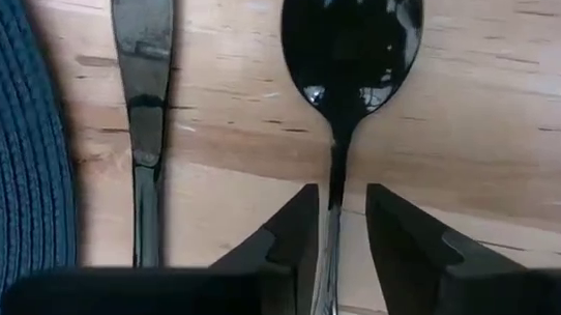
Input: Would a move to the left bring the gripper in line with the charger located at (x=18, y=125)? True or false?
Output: True.
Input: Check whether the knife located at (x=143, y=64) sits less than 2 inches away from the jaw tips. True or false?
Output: False.
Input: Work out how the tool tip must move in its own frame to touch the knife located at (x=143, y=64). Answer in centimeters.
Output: 6.6 centimeters to the left, then 3.9 centimeters up, then 1.8 centimeters forward.
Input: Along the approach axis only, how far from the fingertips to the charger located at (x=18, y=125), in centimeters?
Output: 1.7 centimeters.
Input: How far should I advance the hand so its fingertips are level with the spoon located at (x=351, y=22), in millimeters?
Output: 8 millimeters.
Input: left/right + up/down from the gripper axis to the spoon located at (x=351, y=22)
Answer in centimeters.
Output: 0.2 centimeters to the right, then 5.3 centimeters up.
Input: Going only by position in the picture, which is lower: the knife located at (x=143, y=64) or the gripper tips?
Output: The gripper tips.
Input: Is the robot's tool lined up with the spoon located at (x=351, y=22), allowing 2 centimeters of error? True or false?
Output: False.
